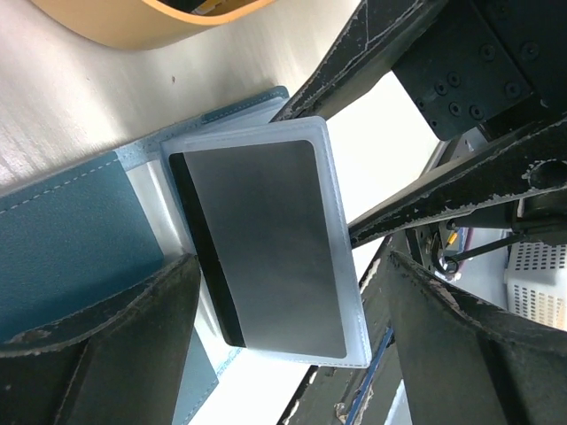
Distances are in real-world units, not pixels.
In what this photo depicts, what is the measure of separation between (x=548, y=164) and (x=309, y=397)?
0.605 feet

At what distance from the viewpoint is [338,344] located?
13.8cm

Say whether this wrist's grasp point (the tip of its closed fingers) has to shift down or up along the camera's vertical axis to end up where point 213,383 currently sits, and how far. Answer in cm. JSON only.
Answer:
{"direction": "down", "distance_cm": 5.3}

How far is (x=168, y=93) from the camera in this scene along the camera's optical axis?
147 millimetres

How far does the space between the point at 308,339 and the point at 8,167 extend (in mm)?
111

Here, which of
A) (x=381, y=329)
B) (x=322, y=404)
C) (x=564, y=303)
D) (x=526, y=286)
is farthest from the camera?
(x=526, y=286)

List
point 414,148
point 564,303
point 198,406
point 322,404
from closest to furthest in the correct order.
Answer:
point 198,406
point 322,404
point 414,148
point 564,303

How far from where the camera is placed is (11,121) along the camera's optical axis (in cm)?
10.9

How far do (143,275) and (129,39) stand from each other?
77mm

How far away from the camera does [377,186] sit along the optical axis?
0.951 feet

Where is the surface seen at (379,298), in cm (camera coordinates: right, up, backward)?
(7.5, -6.7, -29.3)

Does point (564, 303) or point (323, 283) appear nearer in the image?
point (323, 283)

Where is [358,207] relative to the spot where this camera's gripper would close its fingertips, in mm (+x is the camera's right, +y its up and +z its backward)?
(49, 23, -116)

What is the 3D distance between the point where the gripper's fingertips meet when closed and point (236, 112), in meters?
0.071

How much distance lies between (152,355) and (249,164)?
62 mm

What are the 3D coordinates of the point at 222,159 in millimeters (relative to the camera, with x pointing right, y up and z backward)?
(-20, 17, -127)

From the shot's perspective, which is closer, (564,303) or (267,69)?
(267,69)

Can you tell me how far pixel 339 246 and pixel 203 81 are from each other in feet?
0.299

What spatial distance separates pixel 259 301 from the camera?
14.6 centimetres

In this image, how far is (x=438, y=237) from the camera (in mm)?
364

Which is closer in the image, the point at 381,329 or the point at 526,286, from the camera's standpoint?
the point at 381,329

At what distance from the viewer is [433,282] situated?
108 millimetres

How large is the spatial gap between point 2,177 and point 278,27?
144 mm

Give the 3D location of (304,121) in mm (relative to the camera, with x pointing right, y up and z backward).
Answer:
(6, 27, -112)

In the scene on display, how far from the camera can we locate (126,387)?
8.4 centimetres

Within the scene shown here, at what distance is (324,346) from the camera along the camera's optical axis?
0.141m

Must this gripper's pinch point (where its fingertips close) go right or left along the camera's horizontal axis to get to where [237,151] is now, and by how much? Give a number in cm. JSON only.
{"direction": "left", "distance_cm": 1.8}
